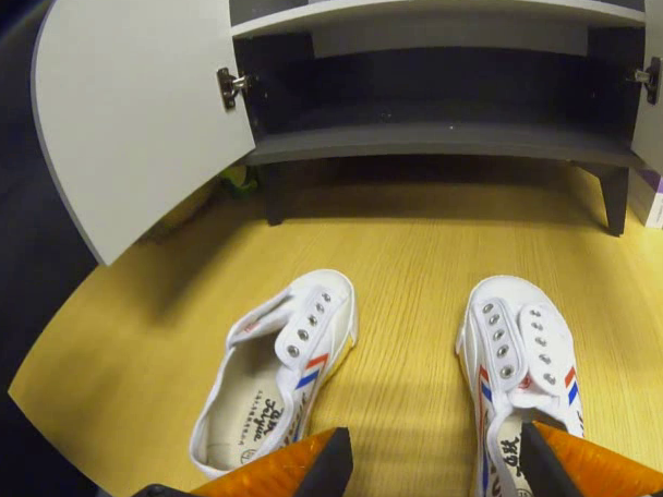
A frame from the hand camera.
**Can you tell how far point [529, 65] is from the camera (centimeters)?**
The camera is 44.6 cm from point [529, 65].

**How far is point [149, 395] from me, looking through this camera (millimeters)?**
Roughly 295 mm.

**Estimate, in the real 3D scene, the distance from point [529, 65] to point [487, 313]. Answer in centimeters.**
About 51.2 cm apart.

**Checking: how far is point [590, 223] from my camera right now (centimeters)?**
About 35.8 cm from the camera.

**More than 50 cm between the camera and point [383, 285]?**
no

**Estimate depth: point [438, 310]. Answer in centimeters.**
Point [438, 310] sits about 30.5 cm away.

